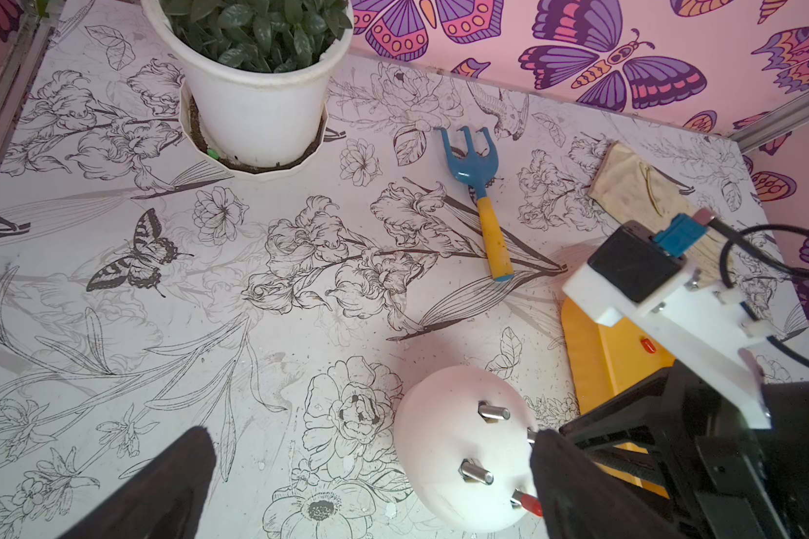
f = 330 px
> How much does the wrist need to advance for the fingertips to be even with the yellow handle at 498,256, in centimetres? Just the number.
29.7
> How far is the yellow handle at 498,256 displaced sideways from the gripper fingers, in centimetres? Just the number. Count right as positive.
+15.2
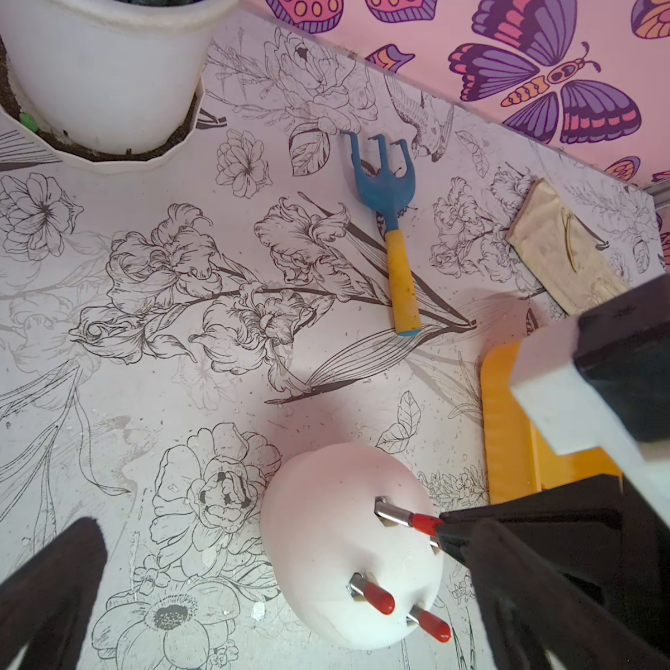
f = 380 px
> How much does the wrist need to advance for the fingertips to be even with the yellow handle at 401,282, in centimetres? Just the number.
29.6
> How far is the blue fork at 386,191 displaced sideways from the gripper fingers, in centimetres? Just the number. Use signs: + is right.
+10.3
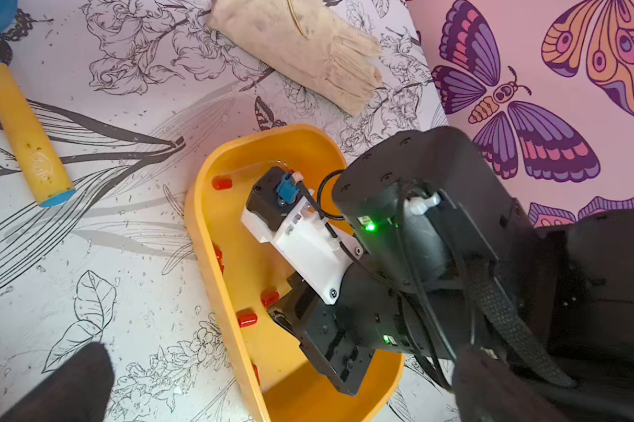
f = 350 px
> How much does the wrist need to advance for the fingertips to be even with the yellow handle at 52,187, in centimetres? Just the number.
15.3
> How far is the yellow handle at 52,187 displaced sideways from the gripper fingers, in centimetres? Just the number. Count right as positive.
-16.4
